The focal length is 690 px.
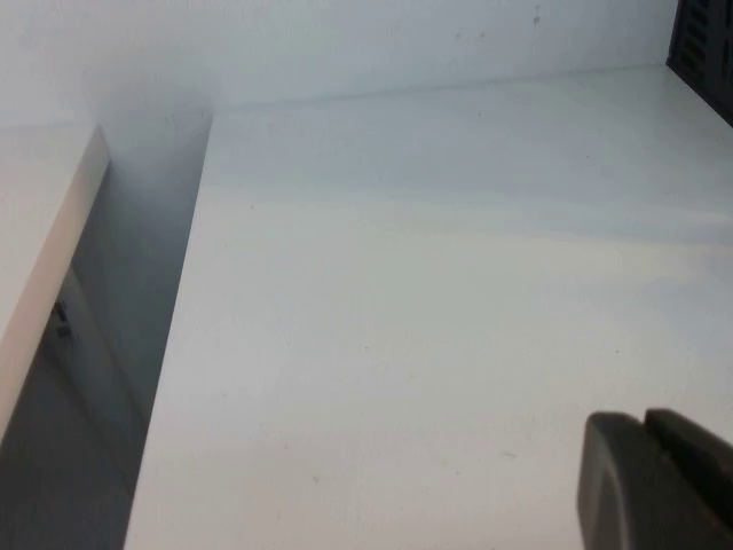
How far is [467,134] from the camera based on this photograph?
1.720 feet

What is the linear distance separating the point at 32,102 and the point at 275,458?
1.383 ft

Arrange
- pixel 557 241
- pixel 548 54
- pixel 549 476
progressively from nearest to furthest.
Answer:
1. pixel 549 476
2. pixel 557 241
3. pixel 548 54

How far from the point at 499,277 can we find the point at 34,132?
414 millimetres

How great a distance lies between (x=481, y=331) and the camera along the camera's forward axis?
0.366m

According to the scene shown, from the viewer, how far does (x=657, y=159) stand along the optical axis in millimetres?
479

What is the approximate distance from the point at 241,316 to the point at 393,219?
0.405 ft

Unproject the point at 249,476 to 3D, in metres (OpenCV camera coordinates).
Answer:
(-0.050, 0.085, 0.307)

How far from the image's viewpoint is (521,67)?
1.918ft

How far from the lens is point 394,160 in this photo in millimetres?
504

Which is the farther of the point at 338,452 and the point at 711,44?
the point at 711,44

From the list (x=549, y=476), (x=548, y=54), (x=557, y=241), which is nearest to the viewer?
(x=549, y=476)

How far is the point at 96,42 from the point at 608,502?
1.825ft

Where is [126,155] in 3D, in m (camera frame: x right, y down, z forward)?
(-0.209, -0.114, 0.619)

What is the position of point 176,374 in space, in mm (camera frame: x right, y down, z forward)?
(-96, 47, 360)

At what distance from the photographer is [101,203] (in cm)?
65.2

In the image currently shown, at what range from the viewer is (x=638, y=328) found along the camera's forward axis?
359 mm

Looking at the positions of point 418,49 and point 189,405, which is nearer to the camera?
point 189,405

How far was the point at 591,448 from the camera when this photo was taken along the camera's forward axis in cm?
10.9

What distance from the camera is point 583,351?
0.349m

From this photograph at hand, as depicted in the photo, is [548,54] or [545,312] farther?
[548,54]

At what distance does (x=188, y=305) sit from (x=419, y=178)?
0.607 feet

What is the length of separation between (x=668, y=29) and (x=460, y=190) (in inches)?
10.02
